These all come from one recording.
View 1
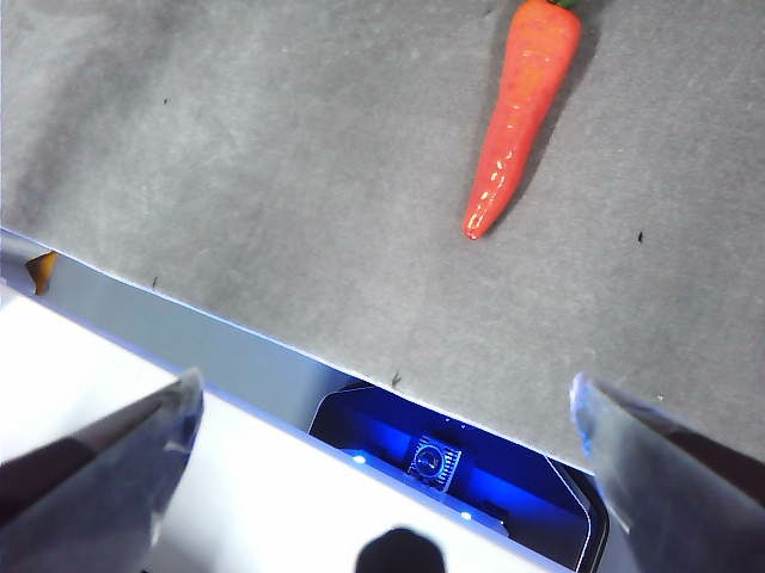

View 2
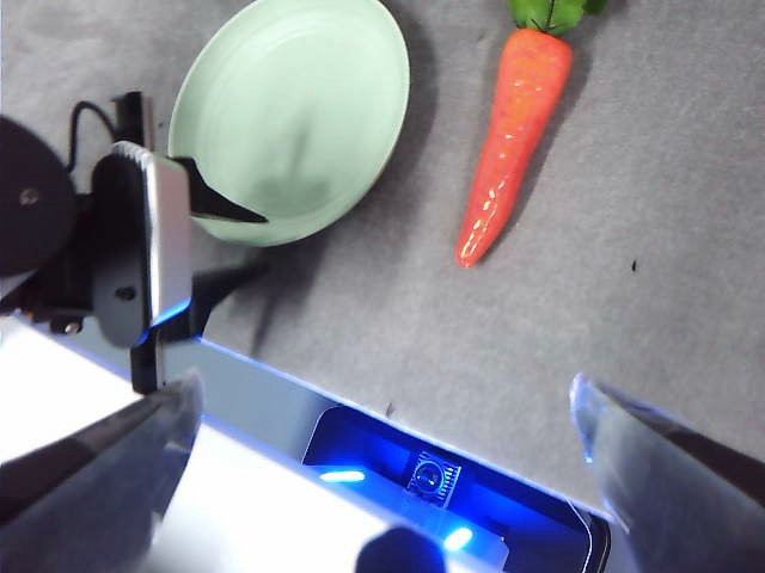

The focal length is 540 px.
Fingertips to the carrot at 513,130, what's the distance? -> Around 0.217 metres, I'd say.
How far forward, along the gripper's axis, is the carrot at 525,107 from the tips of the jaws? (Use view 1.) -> Close to 0.206 metres.
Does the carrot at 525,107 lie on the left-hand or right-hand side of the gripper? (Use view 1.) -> Right, I think.
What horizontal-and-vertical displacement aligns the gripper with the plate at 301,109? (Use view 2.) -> Shift it 0.069 metres to the left and 0.049 metres up.
